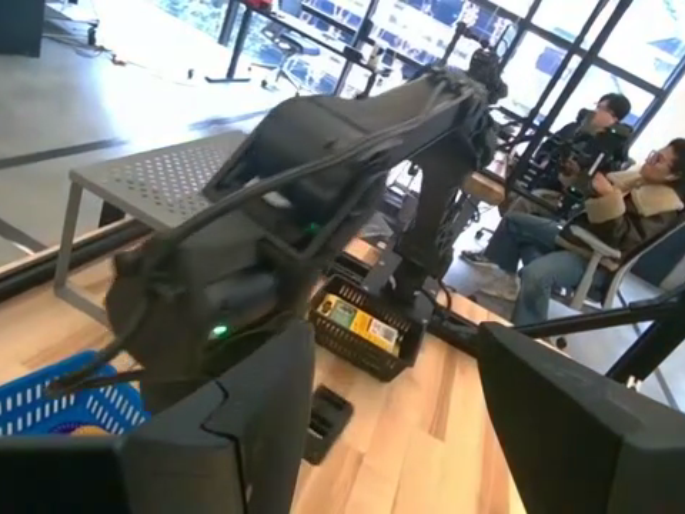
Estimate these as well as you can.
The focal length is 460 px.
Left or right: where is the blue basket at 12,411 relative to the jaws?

Left.

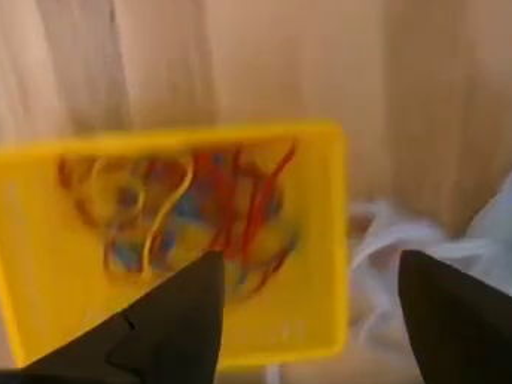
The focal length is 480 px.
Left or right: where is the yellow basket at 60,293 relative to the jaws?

Left.

